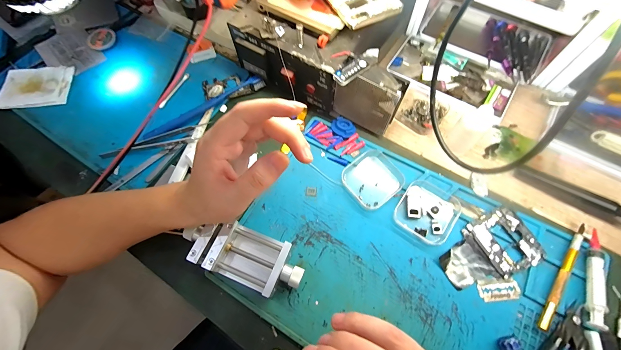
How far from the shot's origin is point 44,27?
1.559 feet

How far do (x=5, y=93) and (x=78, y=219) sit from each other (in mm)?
328

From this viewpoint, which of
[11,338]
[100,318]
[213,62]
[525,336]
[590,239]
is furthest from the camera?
[100,318]

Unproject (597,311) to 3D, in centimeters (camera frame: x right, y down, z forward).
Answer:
(27.9, 13.3, 26.0)

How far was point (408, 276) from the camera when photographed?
11.65 inches

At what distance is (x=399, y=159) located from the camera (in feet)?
1.156

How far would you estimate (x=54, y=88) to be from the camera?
417 millimetres

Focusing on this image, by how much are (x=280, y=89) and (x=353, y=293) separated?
0.297 m

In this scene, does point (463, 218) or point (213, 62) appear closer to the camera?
point (463, 218)

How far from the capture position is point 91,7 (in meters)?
0.482

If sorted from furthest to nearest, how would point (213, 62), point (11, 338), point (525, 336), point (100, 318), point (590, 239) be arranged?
point (100, 318) > point (213, 62) > point (590, 239) > point (525, 336) > point (11, 338)

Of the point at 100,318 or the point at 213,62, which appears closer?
the point at 213,62

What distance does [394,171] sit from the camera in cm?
33.8

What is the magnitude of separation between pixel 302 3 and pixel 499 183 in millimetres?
338

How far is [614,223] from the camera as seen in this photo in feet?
1.041

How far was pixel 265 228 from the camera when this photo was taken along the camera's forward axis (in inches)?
12.77

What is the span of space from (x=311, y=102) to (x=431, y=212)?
215mm

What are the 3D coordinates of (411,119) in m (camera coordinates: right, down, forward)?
(0.142, -0.077, 0.375)

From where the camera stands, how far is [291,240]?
1.039ft

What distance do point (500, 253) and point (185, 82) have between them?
1.590 ft

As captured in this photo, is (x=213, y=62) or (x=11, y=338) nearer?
(x=11, y=338)

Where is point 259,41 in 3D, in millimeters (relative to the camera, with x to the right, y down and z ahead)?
(-64, -170, 340)

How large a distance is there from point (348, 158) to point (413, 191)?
9.1cm
